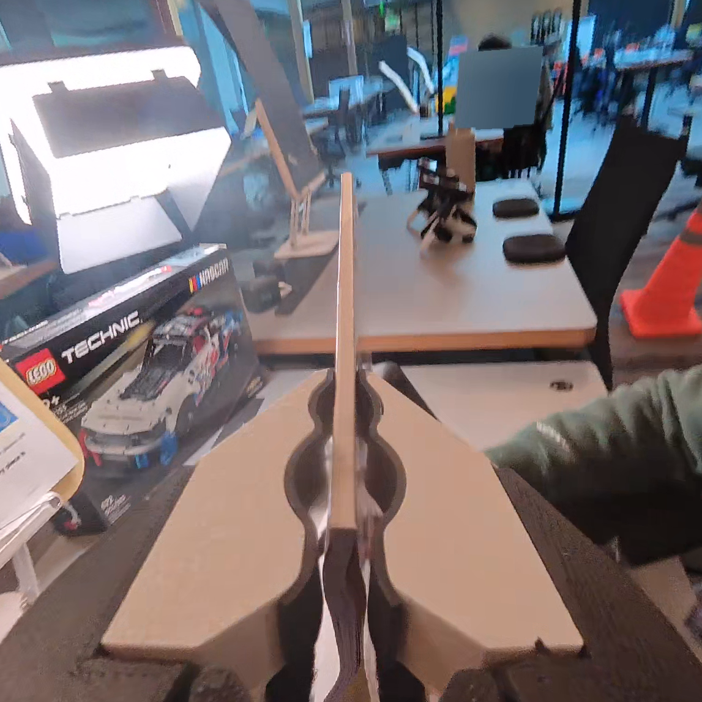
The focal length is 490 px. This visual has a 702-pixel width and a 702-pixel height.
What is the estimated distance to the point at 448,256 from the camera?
1.254m

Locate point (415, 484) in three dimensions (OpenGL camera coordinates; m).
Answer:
(0.012, -0.025, -0.089)

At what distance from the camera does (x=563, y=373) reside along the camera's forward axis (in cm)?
83.3

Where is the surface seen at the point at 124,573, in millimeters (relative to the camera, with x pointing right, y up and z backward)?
(-34, -34, -69)

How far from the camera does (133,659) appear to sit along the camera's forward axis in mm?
58

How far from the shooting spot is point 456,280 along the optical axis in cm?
109.6

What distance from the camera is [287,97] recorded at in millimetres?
1438

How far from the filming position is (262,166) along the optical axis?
4.978 ft

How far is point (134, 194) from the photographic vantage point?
0.772m

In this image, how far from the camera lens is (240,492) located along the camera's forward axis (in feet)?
0.283

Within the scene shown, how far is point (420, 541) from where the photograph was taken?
0.076m

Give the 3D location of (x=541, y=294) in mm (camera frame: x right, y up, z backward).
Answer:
(365, 97, -967)
